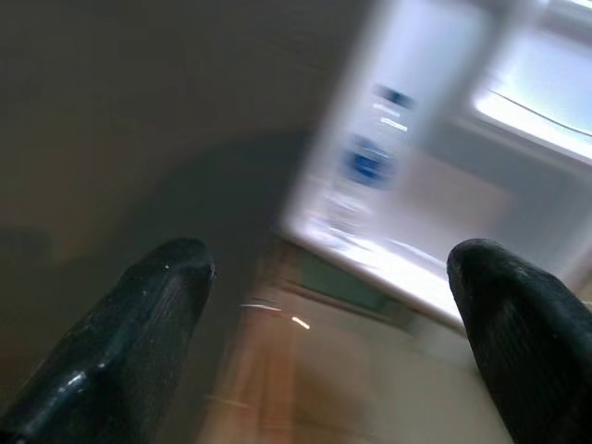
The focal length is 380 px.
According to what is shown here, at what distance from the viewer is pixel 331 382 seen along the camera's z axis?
902 millimetres

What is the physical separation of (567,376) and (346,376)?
926 mm

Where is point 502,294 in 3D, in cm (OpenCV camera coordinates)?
(4.1, 1.5, 7.5)

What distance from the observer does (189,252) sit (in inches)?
3.30

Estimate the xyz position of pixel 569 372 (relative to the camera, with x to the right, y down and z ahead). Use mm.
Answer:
(42, 24, 59)

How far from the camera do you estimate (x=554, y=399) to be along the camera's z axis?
0.061 m

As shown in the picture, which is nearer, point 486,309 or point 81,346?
point 81,346

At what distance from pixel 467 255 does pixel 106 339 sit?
7.9cm

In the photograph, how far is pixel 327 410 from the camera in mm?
876

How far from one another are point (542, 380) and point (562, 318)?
0.036ft

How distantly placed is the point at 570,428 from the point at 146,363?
0.232ft

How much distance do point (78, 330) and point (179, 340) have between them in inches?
0.85

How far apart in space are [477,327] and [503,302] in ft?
0.039

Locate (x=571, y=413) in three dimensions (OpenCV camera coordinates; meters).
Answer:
(0.043, 0.030, 0.060)

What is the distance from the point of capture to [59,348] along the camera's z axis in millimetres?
60

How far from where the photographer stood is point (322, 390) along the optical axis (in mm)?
891

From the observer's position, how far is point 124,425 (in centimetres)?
6.2

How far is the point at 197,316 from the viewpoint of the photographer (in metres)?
0.095

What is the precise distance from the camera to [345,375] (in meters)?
0.913

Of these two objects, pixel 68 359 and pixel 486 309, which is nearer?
pixel 68 359
